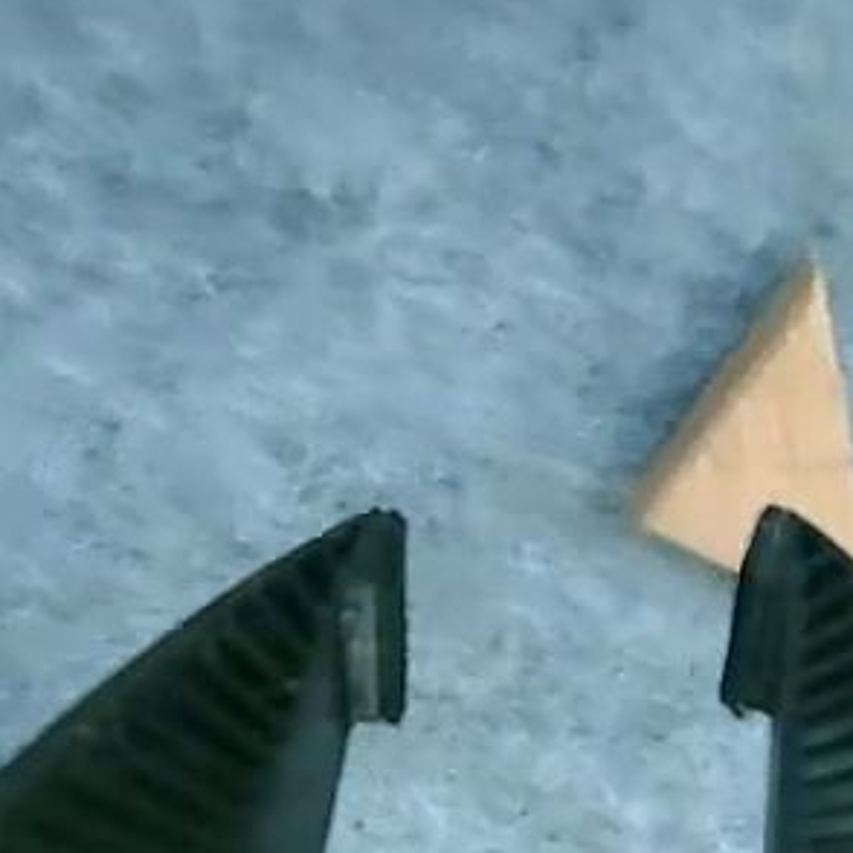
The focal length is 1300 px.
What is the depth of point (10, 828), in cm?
8.3
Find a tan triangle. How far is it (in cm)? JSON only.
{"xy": [767, 439], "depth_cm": 14.2}
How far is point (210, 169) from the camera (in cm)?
13.9
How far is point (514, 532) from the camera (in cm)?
15.5
